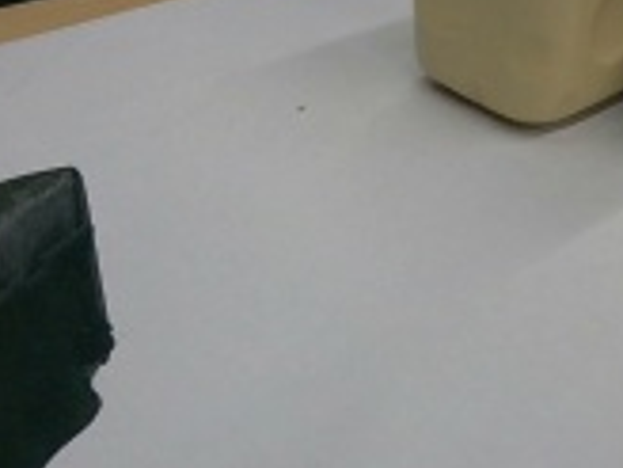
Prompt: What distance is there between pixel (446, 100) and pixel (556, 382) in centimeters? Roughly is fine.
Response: approximately 17 cm

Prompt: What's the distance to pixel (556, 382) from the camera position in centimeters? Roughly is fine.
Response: approximately 22 cm

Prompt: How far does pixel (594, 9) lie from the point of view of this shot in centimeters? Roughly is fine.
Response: approximately 29 cm

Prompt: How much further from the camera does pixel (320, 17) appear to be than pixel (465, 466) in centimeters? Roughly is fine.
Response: approximately 23 cm

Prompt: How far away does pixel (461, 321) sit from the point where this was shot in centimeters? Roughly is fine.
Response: approximately 24 cm

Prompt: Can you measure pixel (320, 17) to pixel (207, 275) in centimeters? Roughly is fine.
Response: approximately 21 cm

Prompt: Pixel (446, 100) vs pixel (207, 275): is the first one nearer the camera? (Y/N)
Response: N

